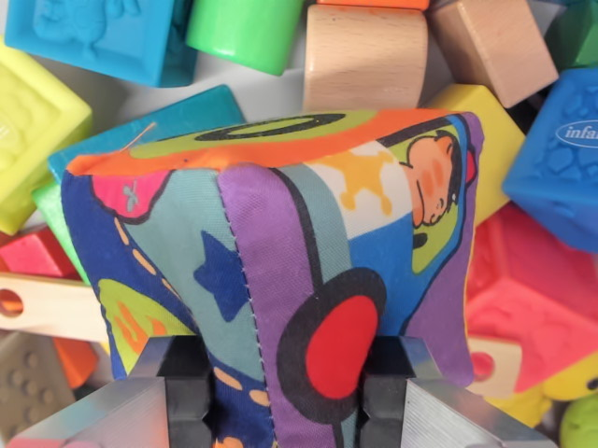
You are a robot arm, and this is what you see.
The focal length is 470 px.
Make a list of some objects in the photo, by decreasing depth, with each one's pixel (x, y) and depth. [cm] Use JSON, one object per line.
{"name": "yellow wooden block", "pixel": [529, 407], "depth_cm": 24.0}
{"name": "yellow wooden block", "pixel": [580, 380], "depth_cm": 22.4}
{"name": "blue rubber block", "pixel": [217, 106], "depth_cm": 21.2}
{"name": "wooden stick with hole", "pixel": [33, 304], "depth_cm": 20.6}
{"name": "red wooden block", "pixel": [38, 252], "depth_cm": 20.5}
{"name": "teal wooden block", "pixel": [572, 38], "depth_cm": 19.0}
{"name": "yellow wooden block", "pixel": [504, 139], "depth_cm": 18.4}
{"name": "red wooden block", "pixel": [527, 287], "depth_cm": 17.8}
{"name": "natural wooden block", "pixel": [357, 57], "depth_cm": 17.8}
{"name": "green cylinder block", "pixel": [258, 35], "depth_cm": 17.7}
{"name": "yellow wooden block", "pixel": [40, 116], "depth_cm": 17.5}
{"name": "natural wooden block", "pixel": [498, 45], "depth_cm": 17.4}
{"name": "blue rubber block", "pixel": [553, 177], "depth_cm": 16.8}
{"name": "blue rubber block", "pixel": [137, 41], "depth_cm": 16.6}

